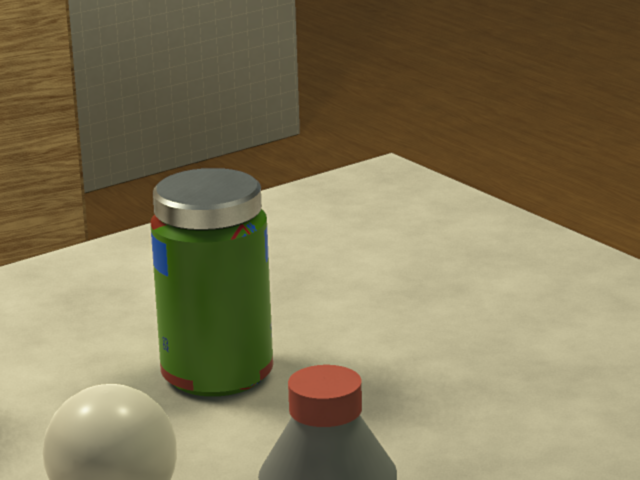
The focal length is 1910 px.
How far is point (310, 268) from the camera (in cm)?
123.4
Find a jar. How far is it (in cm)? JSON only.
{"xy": [212, 281], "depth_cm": 104.0}
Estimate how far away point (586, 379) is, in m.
1.080
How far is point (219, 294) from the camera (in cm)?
104.3
